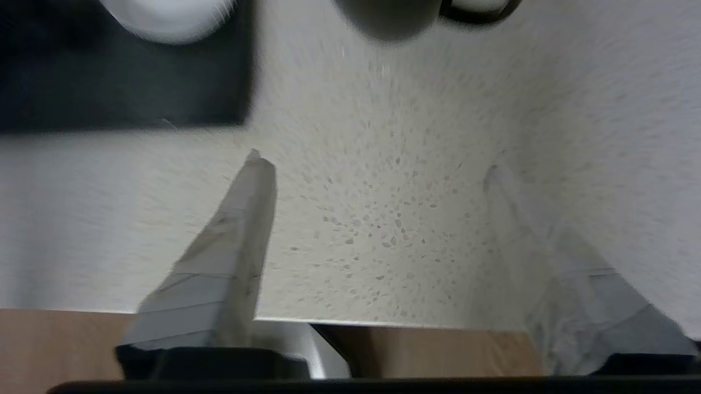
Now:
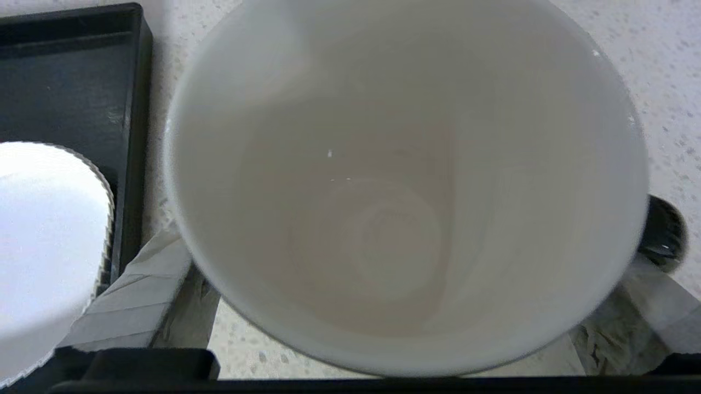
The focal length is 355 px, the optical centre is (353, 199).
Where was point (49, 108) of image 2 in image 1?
out of view
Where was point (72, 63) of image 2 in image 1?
out of view
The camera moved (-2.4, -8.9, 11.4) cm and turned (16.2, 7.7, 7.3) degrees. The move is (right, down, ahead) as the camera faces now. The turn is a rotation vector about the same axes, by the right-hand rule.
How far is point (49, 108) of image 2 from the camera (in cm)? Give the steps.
In image 1: out of view, so can't triangulate
Estimated depth ≈ 21.7 cm
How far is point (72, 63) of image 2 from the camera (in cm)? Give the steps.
In image 1: out of view, so can't triangulate
Estimated depth ≈ 21.9 cm
